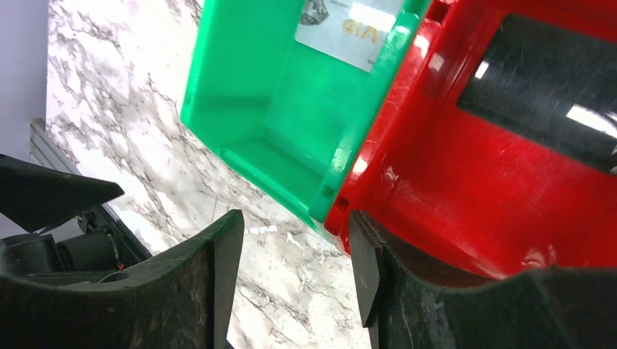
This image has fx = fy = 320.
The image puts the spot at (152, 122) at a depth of 357 millimetres.
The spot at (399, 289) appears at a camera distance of 73 millimetres.
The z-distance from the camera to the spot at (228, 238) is 119 millimetres.
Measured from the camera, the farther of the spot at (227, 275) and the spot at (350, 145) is the spot at (350, 145).
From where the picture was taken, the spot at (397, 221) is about 213 millimetres away.
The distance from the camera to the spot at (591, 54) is 151 millimetres.
